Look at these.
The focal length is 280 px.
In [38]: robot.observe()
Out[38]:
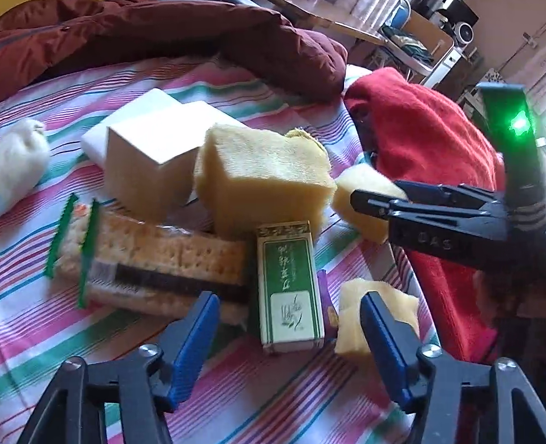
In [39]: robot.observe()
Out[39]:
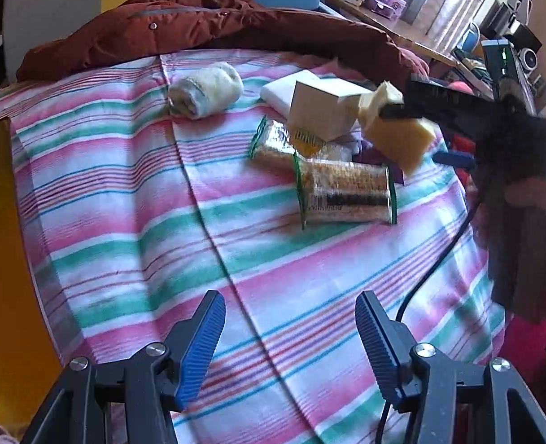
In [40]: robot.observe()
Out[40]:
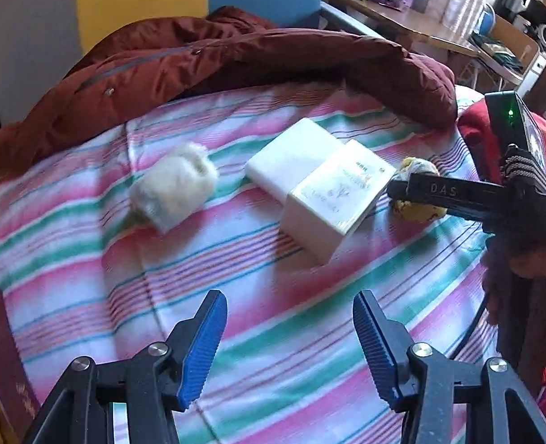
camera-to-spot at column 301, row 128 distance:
27.6 centimeters
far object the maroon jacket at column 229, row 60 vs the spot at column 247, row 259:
the maroon jacket at column 229, row 60
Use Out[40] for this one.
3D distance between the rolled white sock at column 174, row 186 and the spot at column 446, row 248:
26.8 centimeters
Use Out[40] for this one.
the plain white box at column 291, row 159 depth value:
25.5 centimeters
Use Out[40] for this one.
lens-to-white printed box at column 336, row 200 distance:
20.1 centimeters
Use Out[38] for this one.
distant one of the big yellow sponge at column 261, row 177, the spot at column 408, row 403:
the big yellow sponge at column 261, row 177
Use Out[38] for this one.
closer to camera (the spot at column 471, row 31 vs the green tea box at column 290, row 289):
the green tea box at column 290, row 289
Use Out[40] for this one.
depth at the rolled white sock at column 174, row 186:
20.1 centimeters
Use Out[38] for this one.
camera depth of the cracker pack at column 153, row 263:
13.8 centimeters
